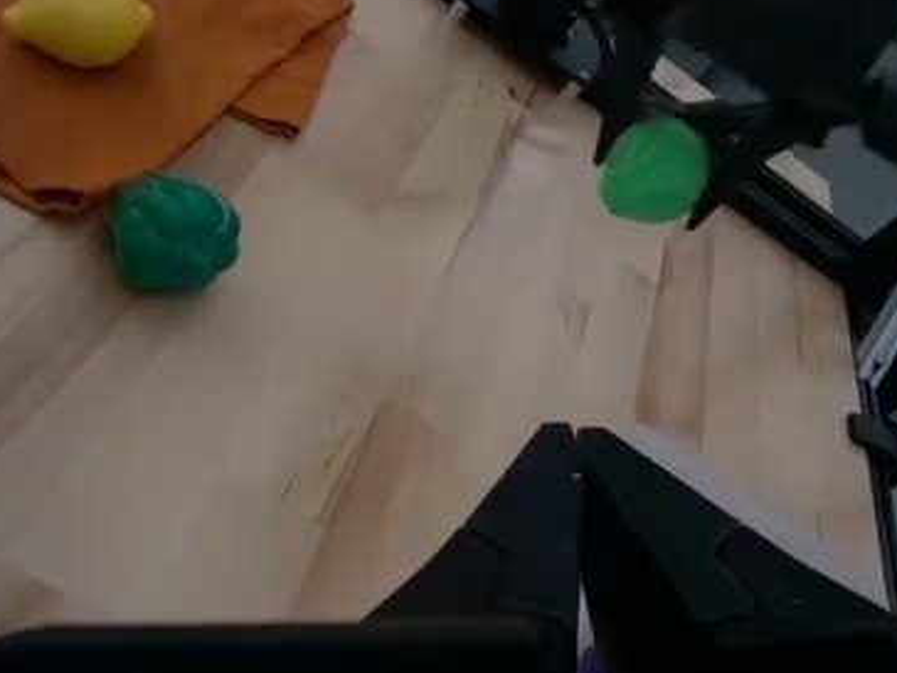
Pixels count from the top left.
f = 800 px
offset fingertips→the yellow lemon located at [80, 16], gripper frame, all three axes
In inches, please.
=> left 8.0 inches; up 2.7 inches; forward 11.4 inches
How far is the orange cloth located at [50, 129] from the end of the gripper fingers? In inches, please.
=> 13.2 inches
